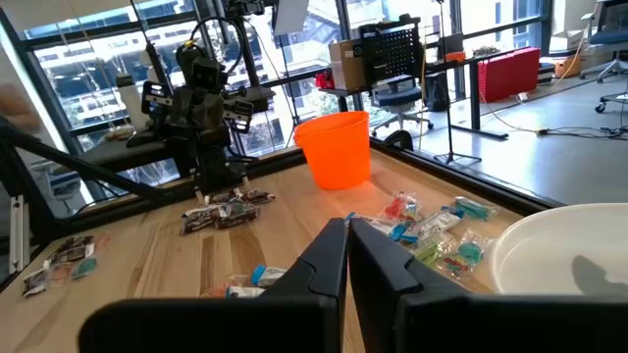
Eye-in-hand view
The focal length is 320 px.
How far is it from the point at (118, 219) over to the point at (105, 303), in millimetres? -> 334
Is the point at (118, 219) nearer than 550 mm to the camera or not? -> No.
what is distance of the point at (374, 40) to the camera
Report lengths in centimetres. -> 233.1
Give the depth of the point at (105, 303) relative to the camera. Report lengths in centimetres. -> 41.1
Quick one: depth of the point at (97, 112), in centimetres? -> 327.9
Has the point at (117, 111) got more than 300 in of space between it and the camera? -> No.
